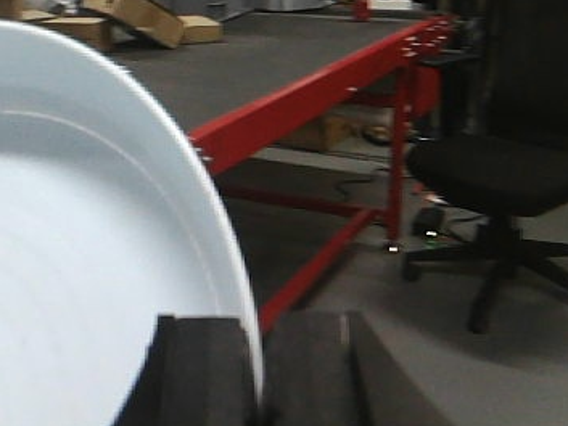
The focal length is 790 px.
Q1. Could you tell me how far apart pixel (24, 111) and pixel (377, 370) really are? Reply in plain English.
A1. A straight line from pixel (24, 111) to pixel (377, 370) would be 0.114 meters long.

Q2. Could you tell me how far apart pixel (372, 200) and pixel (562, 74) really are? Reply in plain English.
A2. A straight line from pixel (372, 200) to pixel (562, 74) would be 0.924 meters long.

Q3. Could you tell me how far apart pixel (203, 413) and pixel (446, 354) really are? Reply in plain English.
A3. A straight line from pixel (203, 413) to pixel (446, 354) would be 2.156 meters long.

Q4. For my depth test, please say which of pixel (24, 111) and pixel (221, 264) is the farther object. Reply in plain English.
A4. Of the pair pixel (24, 111) and pixel (221, 264), the one farther out is pixel (24, 111).

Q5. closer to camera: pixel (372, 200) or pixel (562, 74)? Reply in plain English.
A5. In the depth comparison of pixel (372, 200) and pixel (562, 74), the closer one is pixel (562, 74).

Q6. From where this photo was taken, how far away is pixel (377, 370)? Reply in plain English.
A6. The depth of pixel (377, 370) is 0.103 meters.

